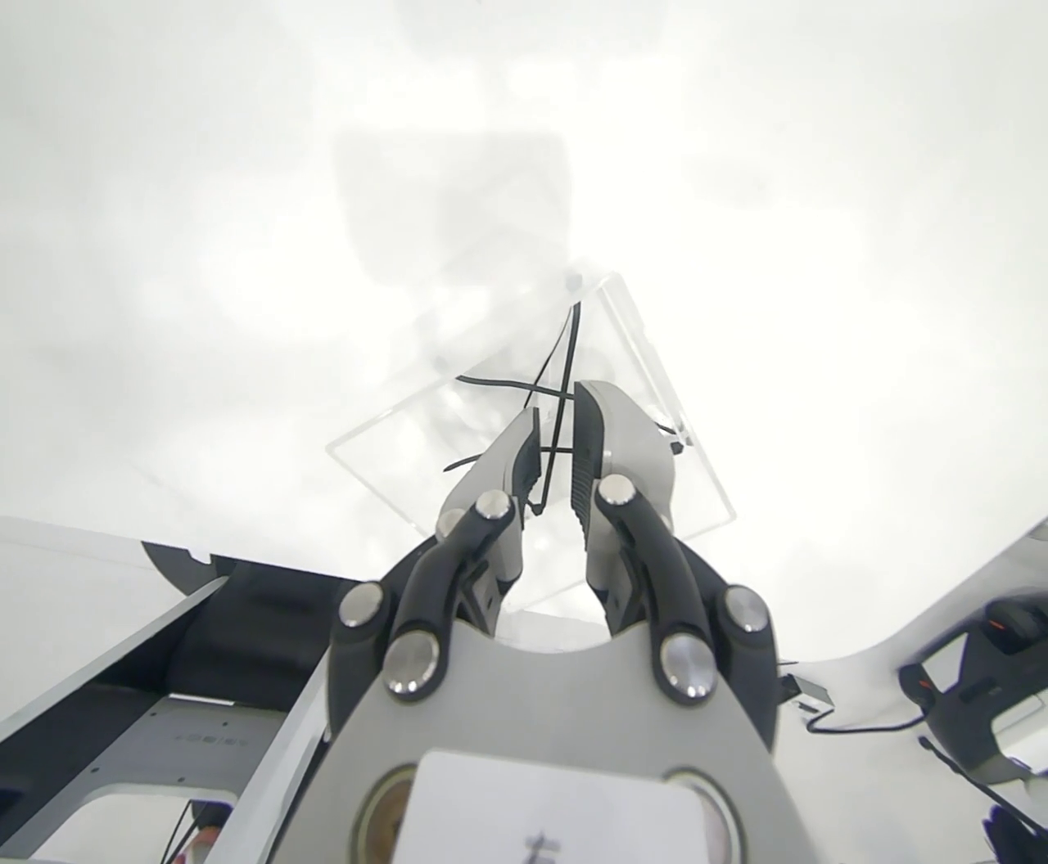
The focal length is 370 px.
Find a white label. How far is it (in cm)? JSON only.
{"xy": [471, 808], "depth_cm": 4.3}
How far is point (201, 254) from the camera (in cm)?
11.7
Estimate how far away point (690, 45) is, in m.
0.098
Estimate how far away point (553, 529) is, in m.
0.179
